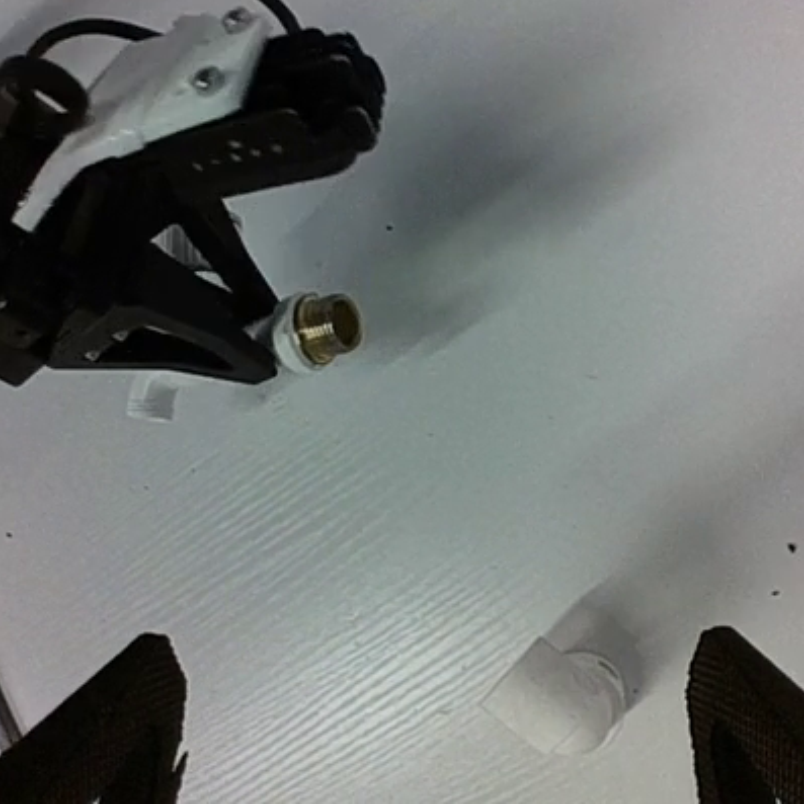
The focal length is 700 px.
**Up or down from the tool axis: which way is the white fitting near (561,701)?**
down

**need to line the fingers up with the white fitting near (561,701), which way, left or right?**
right

